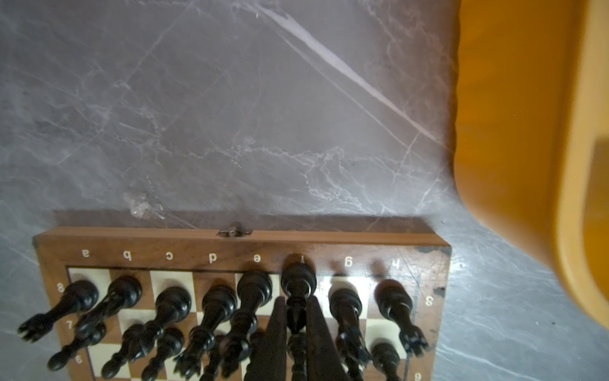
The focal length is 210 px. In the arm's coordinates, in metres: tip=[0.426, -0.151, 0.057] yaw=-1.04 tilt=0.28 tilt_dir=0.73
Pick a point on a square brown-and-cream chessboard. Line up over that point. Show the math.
Square brown-and-cream chessboard: at (168, 257)
Going straight down, the gripper lands at: (296, 292)
Gap right in the image: about -0.074 m
Gap up in the image: about 0.008 m
Image right, in the arm's axes = (cos(yaw), sin(yaw)) = (cos(-1.04), sin(-1.04)) = (0.506, -0.862)
Image up, in the arm's axes = (-sin(yaw), cos(yaw)) = (0.862, 0.506)
Move = gap right * image right + gap up * image up = -0.074 * (0.506, -0.862) + 0.008 * (0.862, 0.506) = (-0.031, 0.068) m
Goal = tip + move = (0.426, -0.151) + (-0.031, 0.068) = (0.395, -0.083) m
Length of the move = sqrt((-0.031)^2 + 0.068^2) = 0.075 m
Lined up before the move (within 0.02 m)? 0.075 >= 0.02, so no
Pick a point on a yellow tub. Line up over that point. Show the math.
Yellow tub: at (531, 156)
Going straight down, the gripper lands at: (296, 292)
Gap right in the image: about 0.074 m
Gap up in the image: about 0.065 m
Image right, in the arm's axes = (cos(yaw), sin(yaw)) = (cos(-1.04), sin(-1.04)) = (0.506, -0.862)
Image up, in the arm's axes = (-sin(yaw), cos(yaw)) = (0.862, 0.506)
Move = gap right * image right + gap up * image up = 0.074 * (0.506, -0.862) + 0.065 * (0.862, 0.506) = (0.093, -0.031) m
Goal = tip + move = (0.426, -0.151) + (0.093, -0.031) = (0.519, -0.182) m
Length of the move = sqrt(0.093^2 + (-0.031)^2) = 0.098 m
Lined up before the move (within 0.02 m)? 0.098 >= 0.02, so no
